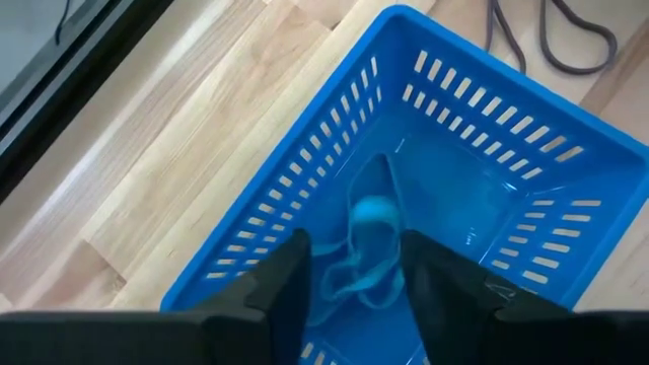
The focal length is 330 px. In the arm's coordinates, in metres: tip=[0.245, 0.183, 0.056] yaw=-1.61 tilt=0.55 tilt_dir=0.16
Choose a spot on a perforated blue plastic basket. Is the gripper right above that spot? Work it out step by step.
Perforated blue plastic basket: pixel (523, 184)
Where the gripper would land: (362, 245)
Offset right in the picture ≈ 0.080 m
Offset up in the picture ≈ 0.029 m
Picture right, in the arm's axes = (cos(yaw), sin(yaw)) = (cos(-1.61), sin(-1.61)) = (-0.039, -0.999)
Picture up, in the arm's axes = (-sin(yaw), cos(yaw)) = (0.999, -0.039)
Move = offset right × picture right + offset up × picture up = 0.080 × (-0.039, -0.999) + 0.029 × (0.999, -0.039) = (0.026, -0.081) m
Goal = tip + move = (0.245, 0.183) + (0.026, -0.081) = (0.271, 0.102) m
Distance to move = √(0.026² + (-0.081)²) = 0.085 m
Lined up (within 0.02 m)? 0.085 ≥ 0.02, so no
